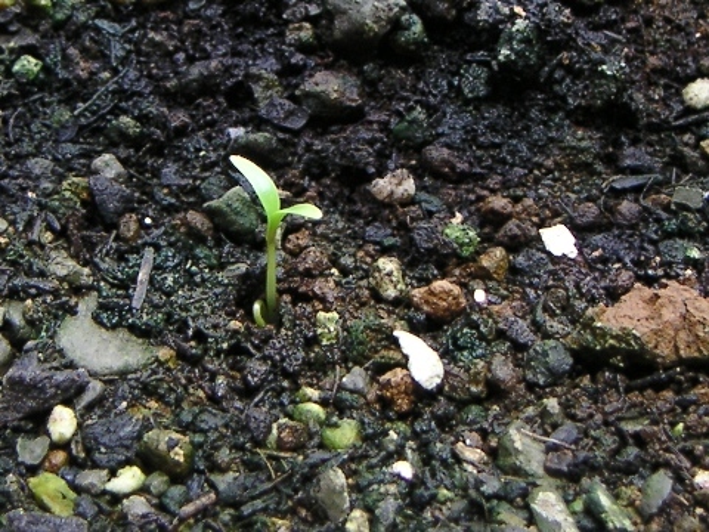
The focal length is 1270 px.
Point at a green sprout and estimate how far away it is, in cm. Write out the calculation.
Location: (271, 231)
Opposite edges: (265, 172), (273, 322)
Size in the image = √((273 − 265)² + (322 − 172)²) = 150 px
Real size ≈ 2.2 cm
Depth = focal length × real size / size in the image = 1270 × 2.2 / 150 = 18.6 cm
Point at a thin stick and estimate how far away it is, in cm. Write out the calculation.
Location: (144, 278)
Opposite edges: (135, 309), (151, 247)
Size in the image = √((151 − 135)² + (309 − 247)²) = 64 px
Real size ≈ 1.0 cm
Depth = focal length × real size / size in the image = 1270 × 1.0 / 64 = 19.8 cm
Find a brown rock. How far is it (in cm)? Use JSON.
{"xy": [439, 300], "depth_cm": 19.7}
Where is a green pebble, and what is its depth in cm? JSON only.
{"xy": [52, 494], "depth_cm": 17.7}
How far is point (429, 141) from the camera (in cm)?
21.5
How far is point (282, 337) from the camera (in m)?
0.195
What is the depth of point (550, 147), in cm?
21.6
